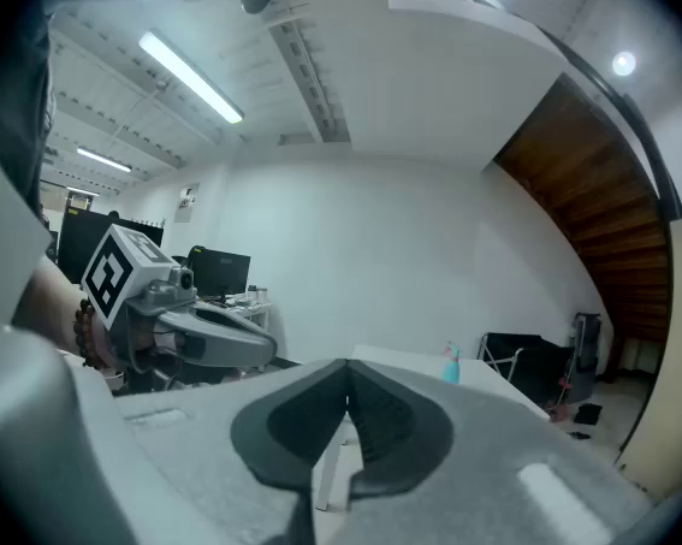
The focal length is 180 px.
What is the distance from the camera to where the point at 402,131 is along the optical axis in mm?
1349

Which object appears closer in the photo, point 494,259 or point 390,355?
point 390,355

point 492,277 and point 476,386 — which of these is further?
point 492,277

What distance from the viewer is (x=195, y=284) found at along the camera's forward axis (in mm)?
1140

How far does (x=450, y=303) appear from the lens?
1583 millimetres

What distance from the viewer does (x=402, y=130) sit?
1.331 metres

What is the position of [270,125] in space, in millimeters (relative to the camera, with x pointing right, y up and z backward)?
(-936, 1883, -1873)

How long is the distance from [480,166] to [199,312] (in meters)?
2.406

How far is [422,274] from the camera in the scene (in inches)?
64.91

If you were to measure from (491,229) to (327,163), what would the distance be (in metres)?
1.926

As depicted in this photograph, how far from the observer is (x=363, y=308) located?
1765mm

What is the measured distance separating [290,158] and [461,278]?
93.61 inches

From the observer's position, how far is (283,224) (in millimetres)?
1976

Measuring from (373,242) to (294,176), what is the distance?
124.0cm

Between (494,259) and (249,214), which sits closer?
(494,259)

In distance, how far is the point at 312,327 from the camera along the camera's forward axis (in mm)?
1875

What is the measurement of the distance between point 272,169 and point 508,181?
283.2 centimetres

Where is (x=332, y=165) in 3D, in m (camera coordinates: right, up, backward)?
(-0.104, 1.213, -1.871)

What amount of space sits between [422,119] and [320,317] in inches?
81.60

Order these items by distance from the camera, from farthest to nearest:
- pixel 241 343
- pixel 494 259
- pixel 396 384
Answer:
pixel 494 259
pixel 241 343
pixel 396 384

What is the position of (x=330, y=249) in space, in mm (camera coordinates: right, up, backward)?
(-112, 235, -1850)

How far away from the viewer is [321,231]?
1.875 m

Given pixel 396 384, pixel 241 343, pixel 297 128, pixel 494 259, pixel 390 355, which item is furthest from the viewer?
pixel 297 128
